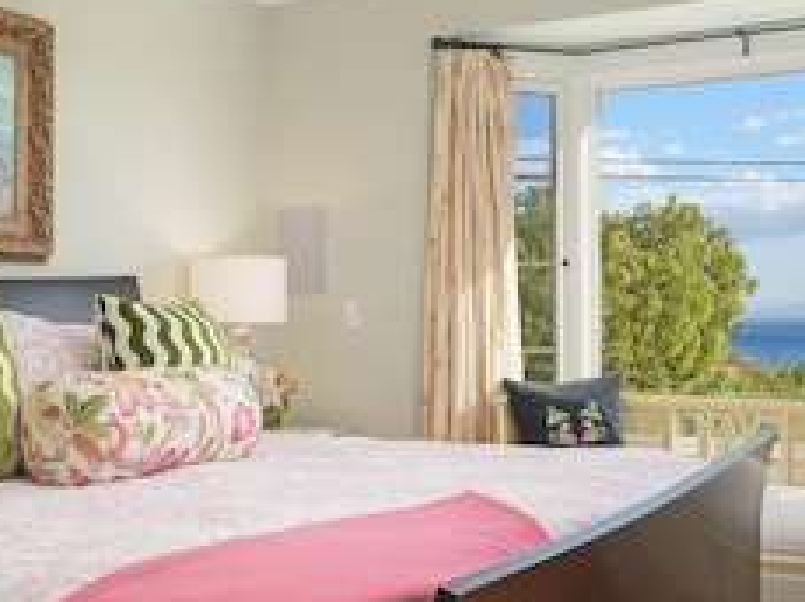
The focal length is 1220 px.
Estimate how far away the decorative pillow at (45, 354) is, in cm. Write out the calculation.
Opposite edges: (10, 347), (100, 347)
Real size ≈ 26.1 cm
Size in the image = 100 - 10 = 90 px
Depth = focal length · real size / size in the image = 1220 · 26.1 / 90 = 353.8 cm
